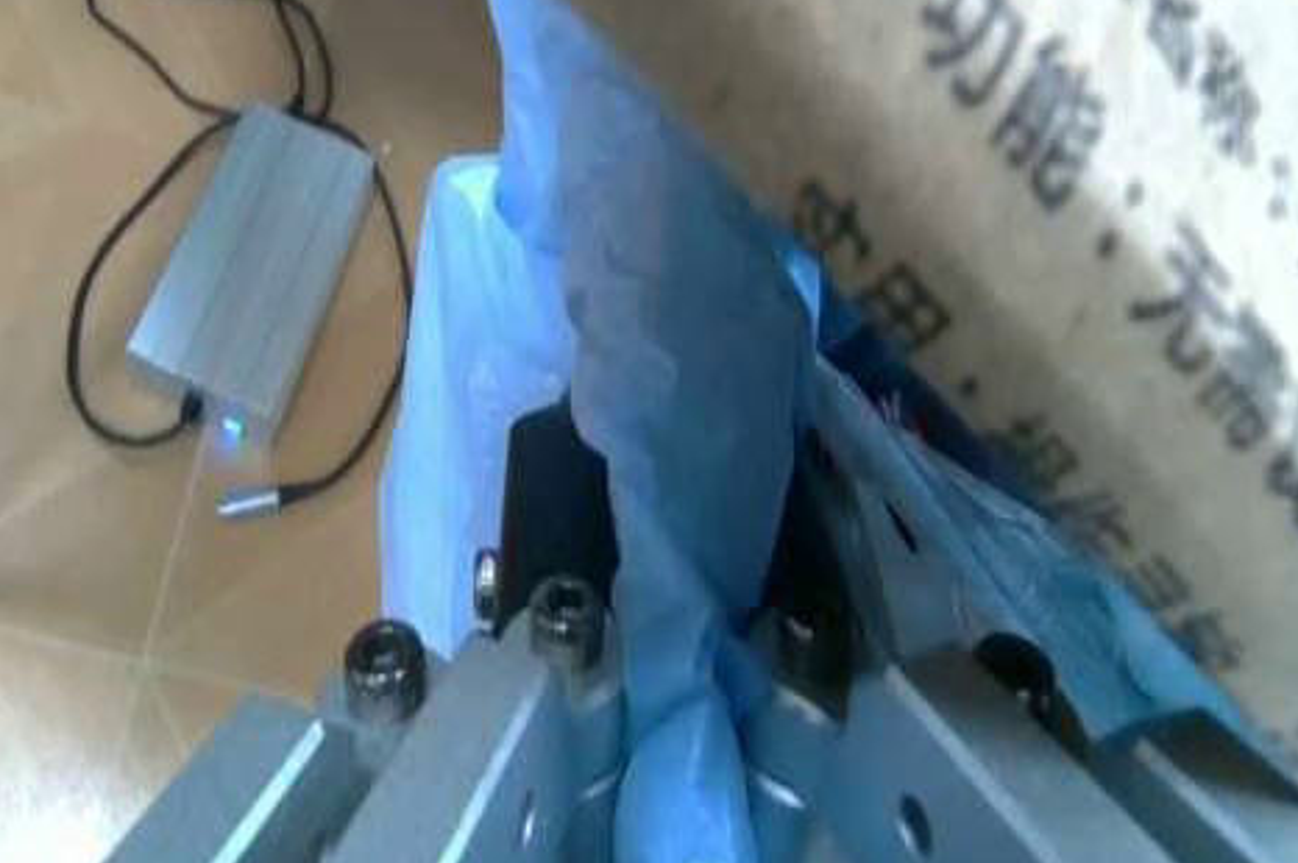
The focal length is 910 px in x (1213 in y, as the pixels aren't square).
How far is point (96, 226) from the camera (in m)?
0.86
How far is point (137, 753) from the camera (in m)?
0.70
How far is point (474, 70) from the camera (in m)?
1.05
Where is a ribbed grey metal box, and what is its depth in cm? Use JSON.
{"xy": [246, 288], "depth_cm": 82.5}
